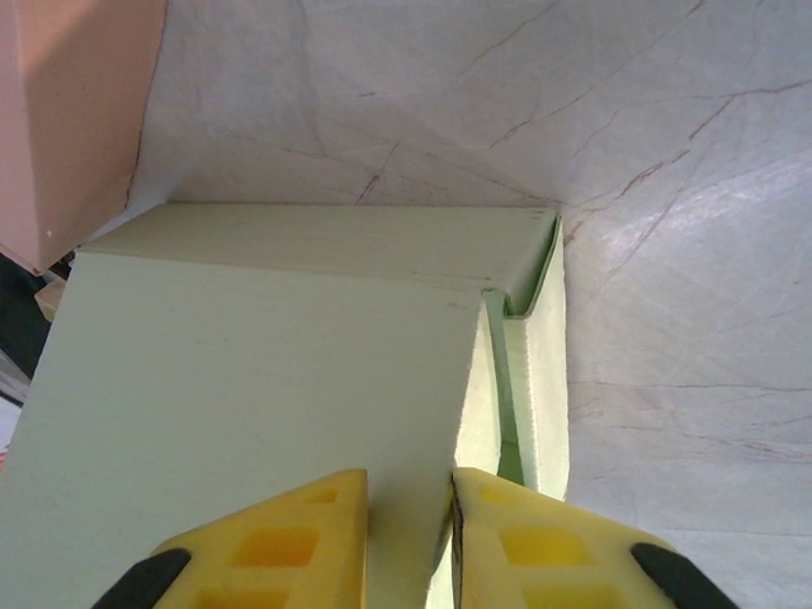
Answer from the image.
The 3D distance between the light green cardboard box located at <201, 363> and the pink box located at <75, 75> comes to 0.075 meters.
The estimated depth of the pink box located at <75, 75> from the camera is 0.118 meters.
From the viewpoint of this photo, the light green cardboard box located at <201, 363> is 0.128 meters away.
